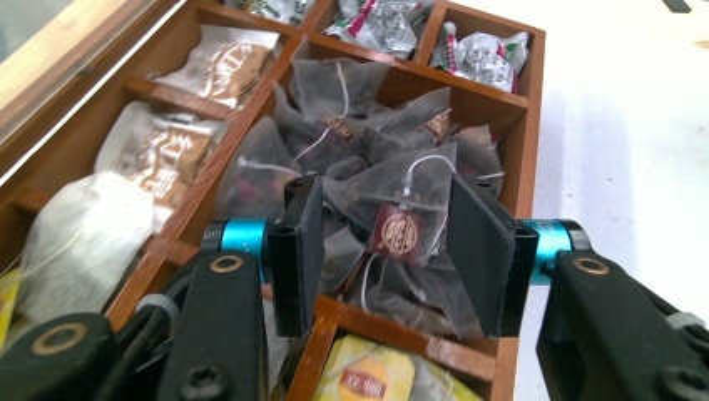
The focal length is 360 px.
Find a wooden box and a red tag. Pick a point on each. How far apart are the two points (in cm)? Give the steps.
Wooden box: at (61, 162), depth ≈ 14.2 cm
Red tag: at (395, 241), depth ≈ 14.3 cm
Offset in the image plane ≈ 13.5 cm
Depth offset = 14.3 - 14.2 = 0.1 cm
Total distance = √(offset in the image plane² + depth offset²) = √(13.5² + 0.1²) = 13.5 cm
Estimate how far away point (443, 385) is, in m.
0.12
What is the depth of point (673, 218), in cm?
21.9
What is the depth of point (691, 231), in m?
0.22
